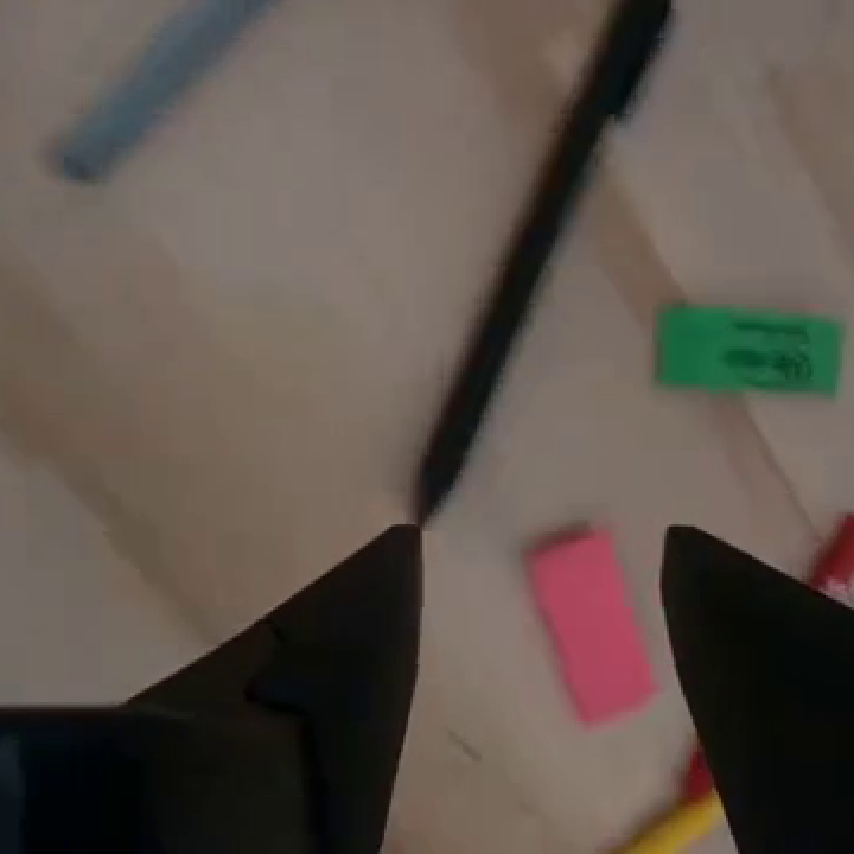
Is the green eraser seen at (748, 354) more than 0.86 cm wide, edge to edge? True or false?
true
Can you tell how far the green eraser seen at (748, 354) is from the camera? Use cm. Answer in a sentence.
I'd say 18.9 cm.
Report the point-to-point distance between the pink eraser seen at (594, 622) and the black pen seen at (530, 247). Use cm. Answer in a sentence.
I'd say 9.0 cm.
